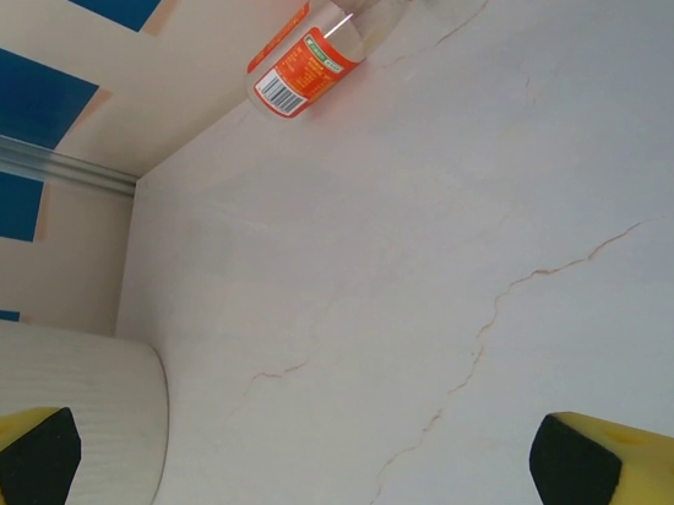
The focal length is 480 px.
Prompt: Compute the displacement from the fingertips to the bottle seen at (342,25) in the end-effector frame.
Response: The three-part move needed to put the fingertips on the bottle seen at (342,25) is 27 mm to the right, 69 mm up and 314 mm forward.

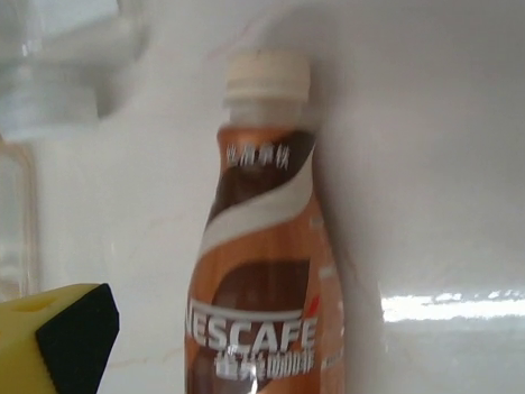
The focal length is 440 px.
Prompt: Compute the displacement from the fingertips to the bottle seen at (265,308) in the end-effector frame.
Response: The three-part move needed to put the fingertips on the bottle seen at (265,308) is 21 mm to the left, 37 mm down and 35 mm forward.

